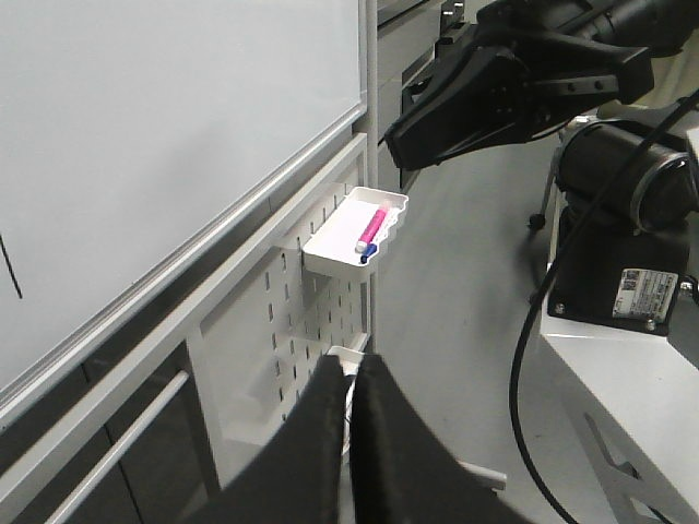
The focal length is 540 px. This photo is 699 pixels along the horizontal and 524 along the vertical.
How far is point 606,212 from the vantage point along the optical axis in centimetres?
41.0

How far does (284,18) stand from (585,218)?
329mm

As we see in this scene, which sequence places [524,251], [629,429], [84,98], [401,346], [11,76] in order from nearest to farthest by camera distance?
[11,76] < [84,98] < [629,429] < [401,346] < [524,251]

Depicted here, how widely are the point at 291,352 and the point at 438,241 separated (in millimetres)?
1296

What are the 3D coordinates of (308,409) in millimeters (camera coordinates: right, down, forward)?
(-7, 27, 87)

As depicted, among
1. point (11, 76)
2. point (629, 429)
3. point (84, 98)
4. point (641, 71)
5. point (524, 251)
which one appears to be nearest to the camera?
point (641, 71)

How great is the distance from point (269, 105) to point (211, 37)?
10.2 cm

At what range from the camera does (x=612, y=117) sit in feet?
1.39

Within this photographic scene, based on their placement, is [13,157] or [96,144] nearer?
[13,157]

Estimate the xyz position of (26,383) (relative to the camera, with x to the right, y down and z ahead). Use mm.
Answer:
(-181, 80, 304)

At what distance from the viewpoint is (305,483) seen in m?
0.07

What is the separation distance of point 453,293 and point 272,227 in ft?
3.90

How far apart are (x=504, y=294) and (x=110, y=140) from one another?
1459 millimetres

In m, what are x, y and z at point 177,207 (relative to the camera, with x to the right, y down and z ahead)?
(-0.129, -0.024, 0.403)

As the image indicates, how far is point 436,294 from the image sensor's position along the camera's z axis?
164.4 cm

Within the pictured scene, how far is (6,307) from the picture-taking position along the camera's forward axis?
28.6 cm

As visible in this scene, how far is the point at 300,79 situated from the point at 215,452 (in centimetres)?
37.7

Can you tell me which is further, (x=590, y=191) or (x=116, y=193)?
(x=590, y=191)

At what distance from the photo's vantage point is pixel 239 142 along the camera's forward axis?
470mm

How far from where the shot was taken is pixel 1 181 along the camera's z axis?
0.897ft

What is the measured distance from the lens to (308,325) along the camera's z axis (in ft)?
2.32

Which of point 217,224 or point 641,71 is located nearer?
point 641,71

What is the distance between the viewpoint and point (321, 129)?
25.00 inches
